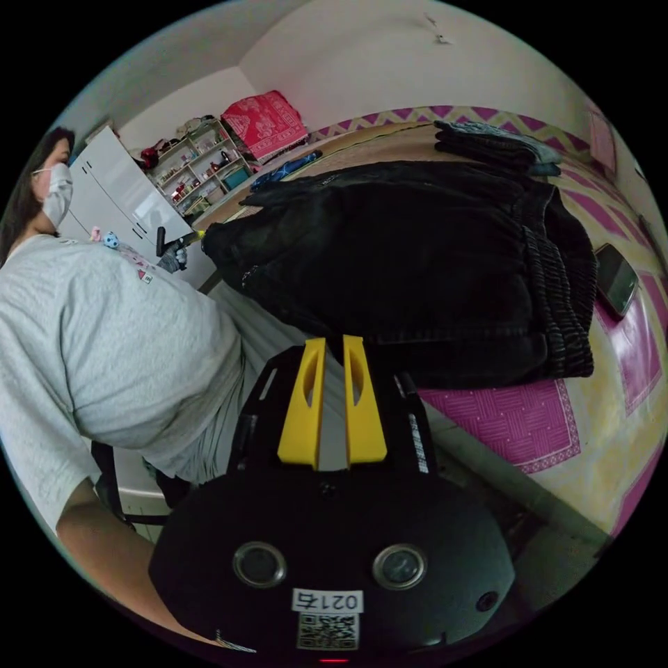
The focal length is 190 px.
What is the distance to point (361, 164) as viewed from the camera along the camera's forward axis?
1.775ft

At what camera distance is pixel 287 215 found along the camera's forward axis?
1.430 ft

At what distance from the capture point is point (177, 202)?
79.45 inches

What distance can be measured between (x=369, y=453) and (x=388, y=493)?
0.054 feet

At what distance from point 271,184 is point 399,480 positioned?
46.45 inches

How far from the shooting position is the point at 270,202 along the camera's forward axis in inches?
24.93

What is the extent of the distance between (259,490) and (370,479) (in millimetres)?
32

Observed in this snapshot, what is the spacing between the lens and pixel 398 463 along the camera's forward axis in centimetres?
5.5

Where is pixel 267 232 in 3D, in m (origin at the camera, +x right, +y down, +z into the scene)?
(-0.167, -0.275, 0.457)

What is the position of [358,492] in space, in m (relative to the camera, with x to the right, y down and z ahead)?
(0.007, 0.043, 0.045)

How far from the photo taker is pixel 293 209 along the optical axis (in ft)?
1.419

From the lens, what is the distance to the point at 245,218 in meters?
0.610

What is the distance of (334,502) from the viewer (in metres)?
0.043

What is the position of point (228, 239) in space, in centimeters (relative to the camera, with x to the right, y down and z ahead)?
(-36.3, -34.7, 58.9)

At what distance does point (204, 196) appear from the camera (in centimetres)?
227.1
